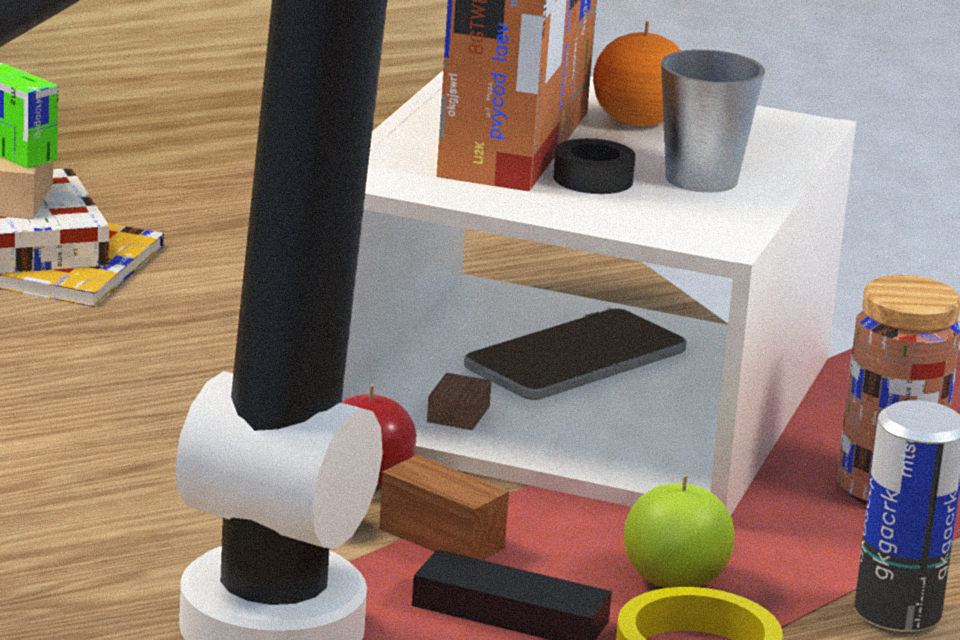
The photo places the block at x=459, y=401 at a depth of 2.10 meters.
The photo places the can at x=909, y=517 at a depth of 1.87 meters.
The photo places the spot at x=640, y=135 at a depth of 2.15 meters.
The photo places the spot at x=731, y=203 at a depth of 2.05 meters.
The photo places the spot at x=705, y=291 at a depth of 4.06 meters.
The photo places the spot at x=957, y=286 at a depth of 4.13 meters.
